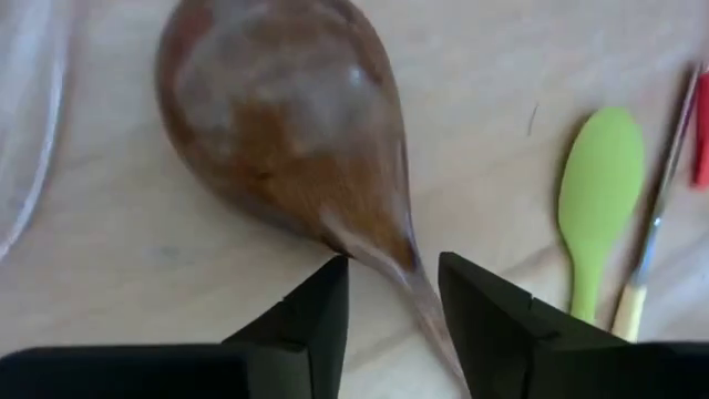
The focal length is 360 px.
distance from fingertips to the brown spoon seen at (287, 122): 5.2 centimeters.
